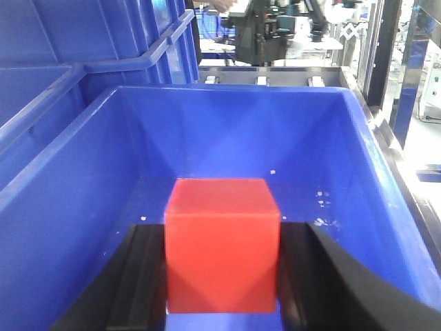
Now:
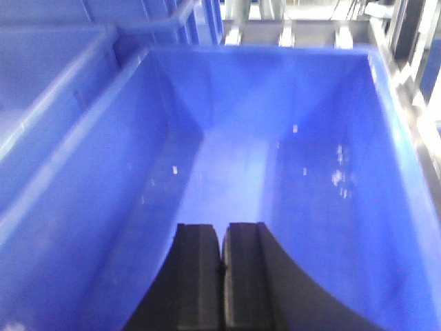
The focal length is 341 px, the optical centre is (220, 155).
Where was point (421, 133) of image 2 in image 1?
[402, 176]
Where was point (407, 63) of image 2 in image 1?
[380, 110]
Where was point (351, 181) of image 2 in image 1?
[335, 226]
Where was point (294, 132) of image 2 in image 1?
[272, 173]
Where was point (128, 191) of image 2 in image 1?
[87, 241]
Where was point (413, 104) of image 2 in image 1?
[391, 147]
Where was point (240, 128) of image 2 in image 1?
[215, 171]
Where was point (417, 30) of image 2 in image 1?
[387, 77]
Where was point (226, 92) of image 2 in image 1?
[199, 133]
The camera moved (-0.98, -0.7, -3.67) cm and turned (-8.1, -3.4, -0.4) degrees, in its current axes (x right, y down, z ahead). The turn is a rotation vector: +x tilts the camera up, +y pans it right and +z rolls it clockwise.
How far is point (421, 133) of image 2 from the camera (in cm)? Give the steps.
Match in image 1: (402, 176)
Lens distortion: small
With the camera's turn undone = (402, 176) rotated by (8.1, 3.4, 0.4) degrees = (429, 129)
Disparity in x = 429 - 421 = 8 px, too small to triangulate
Depth by eye ≈ 57.5 cm
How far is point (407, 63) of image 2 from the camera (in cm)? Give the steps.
Match in image 1: (380, 110)
Lens distortion: small
With the camera's turn undone = (380, 110) rotated by (8.1, 3.4, 0.4) degrees = (411, 59)
Disparity in x = 411 - 407 = 4 px, too small to triangulate
Depth by eye ≈ 80.9 cm
